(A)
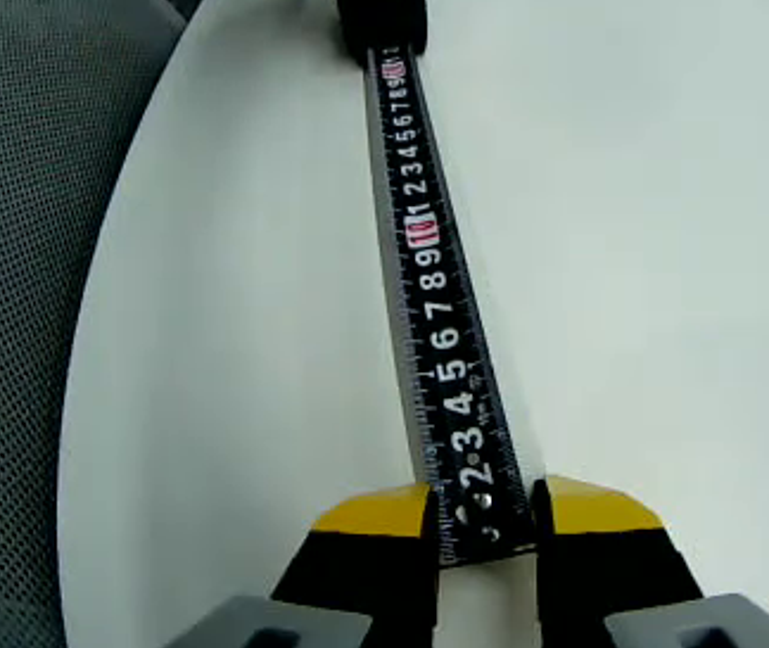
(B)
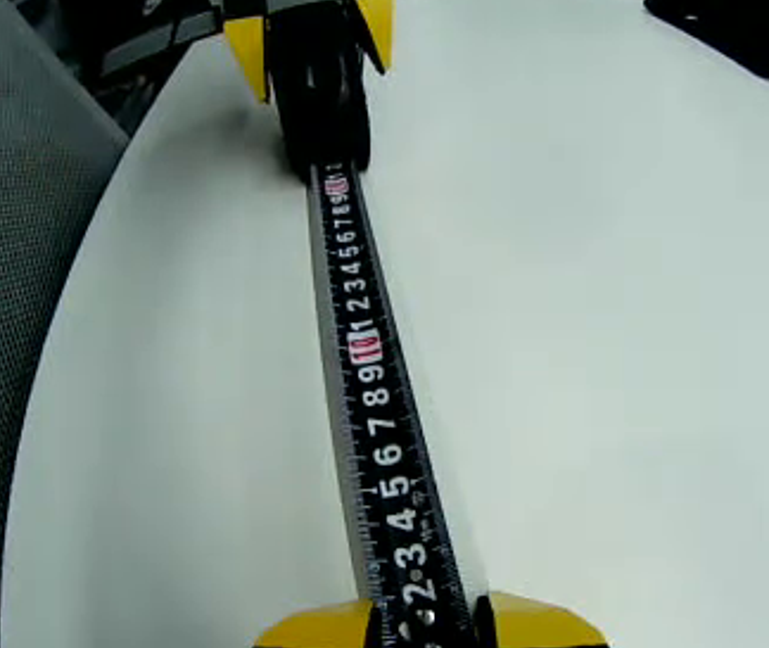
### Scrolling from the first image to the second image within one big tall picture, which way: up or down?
up

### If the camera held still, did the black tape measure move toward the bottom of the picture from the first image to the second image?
yes

